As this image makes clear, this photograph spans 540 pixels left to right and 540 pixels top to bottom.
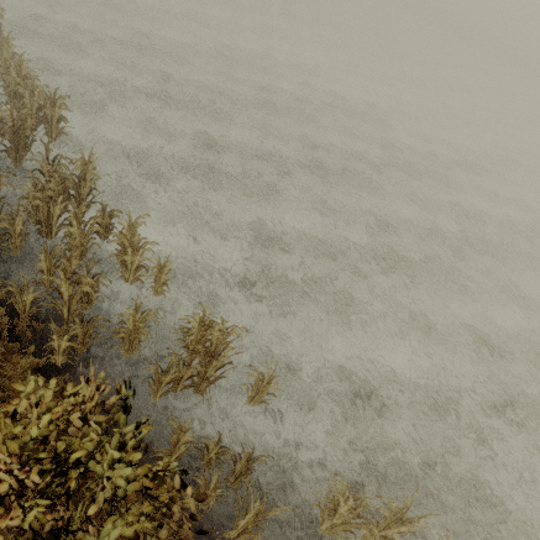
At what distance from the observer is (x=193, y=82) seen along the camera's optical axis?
1761 cm

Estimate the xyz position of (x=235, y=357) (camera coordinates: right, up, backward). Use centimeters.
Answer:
(-81, -194, -920)

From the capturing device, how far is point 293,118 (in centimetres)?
1845

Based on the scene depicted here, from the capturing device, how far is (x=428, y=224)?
1594 cm

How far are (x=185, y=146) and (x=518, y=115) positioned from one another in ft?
103

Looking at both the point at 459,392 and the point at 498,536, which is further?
the point at 459,392

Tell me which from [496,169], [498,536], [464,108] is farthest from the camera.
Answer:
[464,108]

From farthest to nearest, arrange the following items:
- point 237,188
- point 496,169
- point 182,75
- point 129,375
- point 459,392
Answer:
point 496,169
point 182,75
point 237,188
point 459,392
point 129,375

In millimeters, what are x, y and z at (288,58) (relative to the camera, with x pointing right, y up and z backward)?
(1181, 13810, -24553)

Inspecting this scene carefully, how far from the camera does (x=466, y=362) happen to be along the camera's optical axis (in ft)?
38.3

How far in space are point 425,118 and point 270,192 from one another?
649 inches

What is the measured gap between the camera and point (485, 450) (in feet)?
32.8

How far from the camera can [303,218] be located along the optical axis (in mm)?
13487

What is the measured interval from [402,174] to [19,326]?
16157 millimetres

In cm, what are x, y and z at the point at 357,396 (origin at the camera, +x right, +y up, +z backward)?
(200, -287, -971)

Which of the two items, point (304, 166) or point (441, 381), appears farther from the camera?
point (304, 166)

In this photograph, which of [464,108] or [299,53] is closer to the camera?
[299,53]

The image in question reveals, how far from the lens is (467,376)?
11345 mm

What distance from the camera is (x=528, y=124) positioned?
31825 mm

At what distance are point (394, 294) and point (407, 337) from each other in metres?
1.52

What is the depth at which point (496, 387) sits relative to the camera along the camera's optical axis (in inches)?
450
